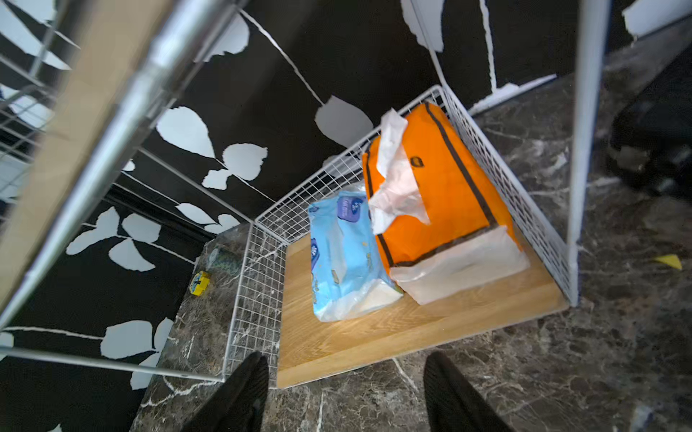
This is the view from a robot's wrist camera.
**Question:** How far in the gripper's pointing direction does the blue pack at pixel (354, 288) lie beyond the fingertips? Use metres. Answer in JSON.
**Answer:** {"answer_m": 0.108}

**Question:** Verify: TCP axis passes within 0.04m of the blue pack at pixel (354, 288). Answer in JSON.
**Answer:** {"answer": false}

